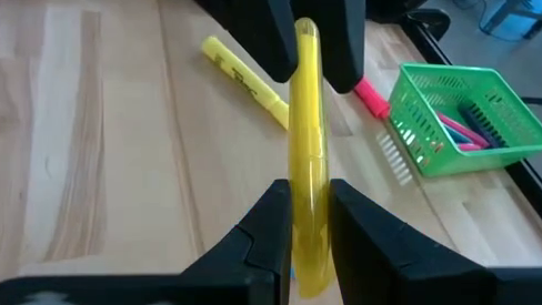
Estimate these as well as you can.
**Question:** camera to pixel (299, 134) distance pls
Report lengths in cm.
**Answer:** 11.0 cm.

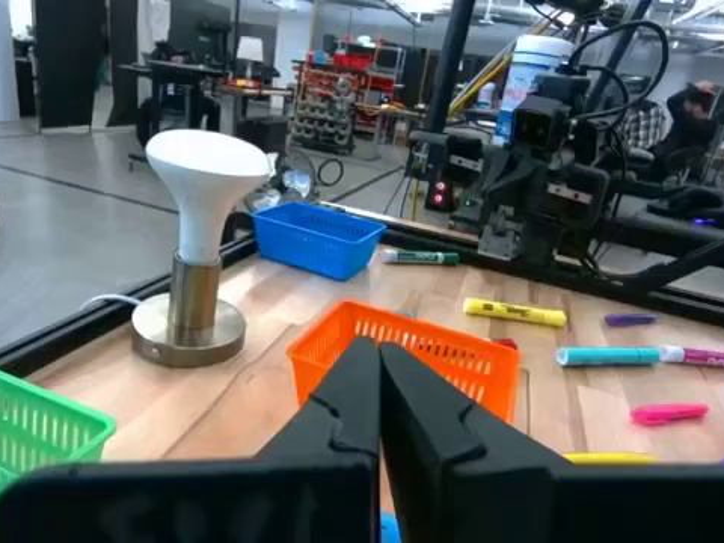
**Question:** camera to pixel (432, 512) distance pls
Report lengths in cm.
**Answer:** 6.6 cm.

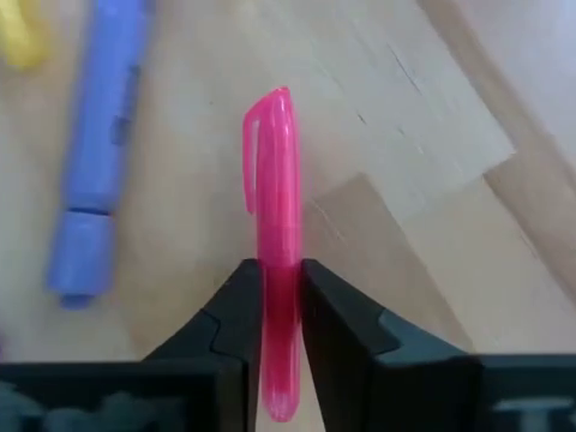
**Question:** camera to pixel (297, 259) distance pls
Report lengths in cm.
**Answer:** 11.0 cm.

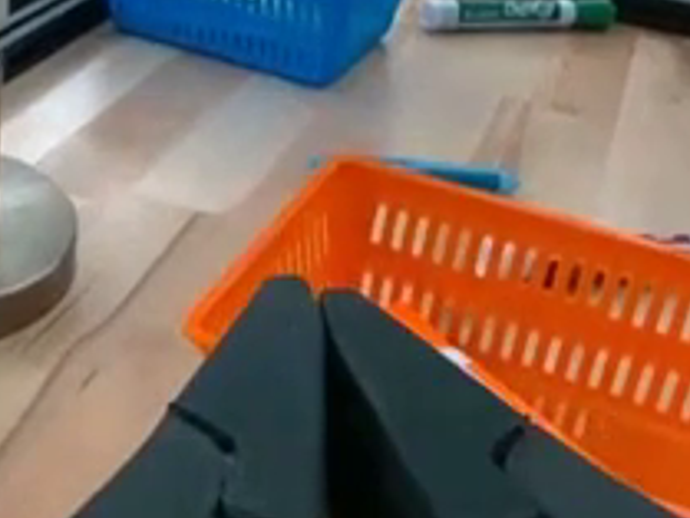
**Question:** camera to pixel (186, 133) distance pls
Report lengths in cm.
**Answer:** 47.2 cm.

